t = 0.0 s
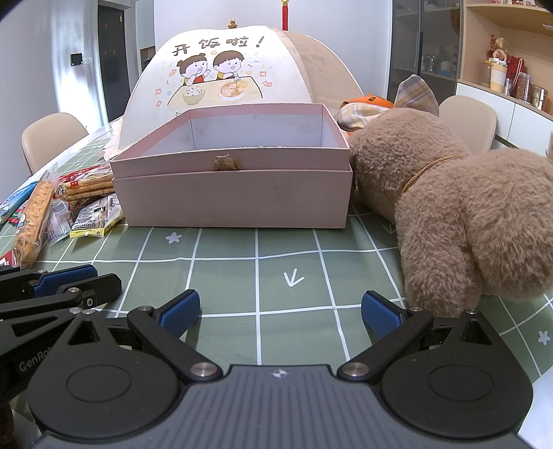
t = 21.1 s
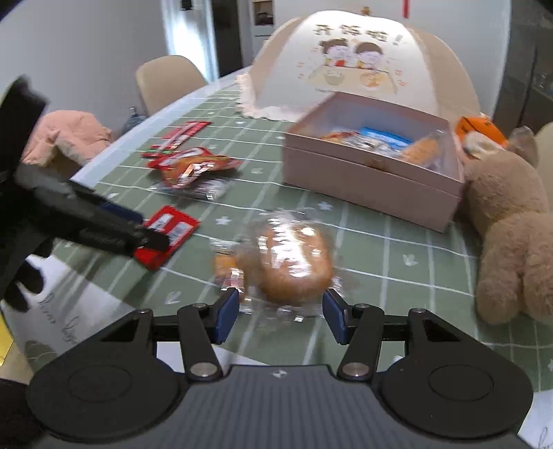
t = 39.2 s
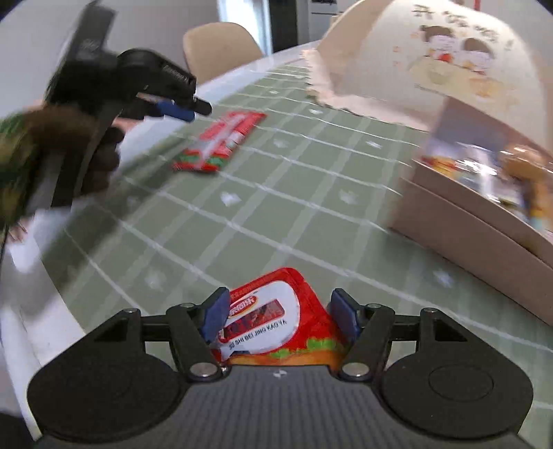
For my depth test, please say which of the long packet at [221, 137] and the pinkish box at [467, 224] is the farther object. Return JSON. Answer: {"value": "long packet"}
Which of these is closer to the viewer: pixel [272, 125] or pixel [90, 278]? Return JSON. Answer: {"value": "pixel [90, 278]"}
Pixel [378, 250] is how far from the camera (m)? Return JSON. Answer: {"value_m": 0.185}
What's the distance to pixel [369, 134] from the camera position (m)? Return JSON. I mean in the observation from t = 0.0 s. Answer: {"value_m": 0.188}
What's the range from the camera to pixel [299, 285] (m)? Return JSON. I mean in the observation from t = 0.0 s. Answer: {"value_m": 0.167}
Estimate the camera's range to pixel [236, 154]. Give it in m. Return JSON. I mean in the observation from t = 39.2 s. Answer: {"value_m": 0.273}
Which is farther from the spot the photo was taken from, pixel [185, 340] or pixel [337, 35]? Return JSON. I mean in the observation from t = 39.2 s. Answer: {"value": "pixel [337, 35]"}
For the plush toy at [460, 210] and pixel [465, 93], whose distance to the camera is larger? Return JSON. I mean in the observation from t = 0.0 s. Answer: {"value": "pixel [465, 93]"}
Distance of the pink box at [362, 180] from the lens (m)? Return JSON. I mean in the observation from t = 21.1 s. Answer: {"value_m": 0.253}
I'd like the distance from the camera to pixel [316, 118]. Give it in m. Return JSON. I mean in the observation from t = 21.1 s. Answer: {"value_m": 0.330}
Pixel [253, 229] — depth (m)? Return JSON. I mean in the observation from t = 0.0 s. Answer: {"value_m": 0.215}
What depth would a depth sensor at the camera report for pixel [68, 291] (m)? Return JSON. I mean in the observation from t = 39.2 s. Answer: {"value_m": 0.171}
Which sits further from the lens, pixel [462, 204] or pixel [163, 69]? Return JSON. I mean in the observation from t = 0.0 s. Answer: {"value": "pixel [163, 69]"}
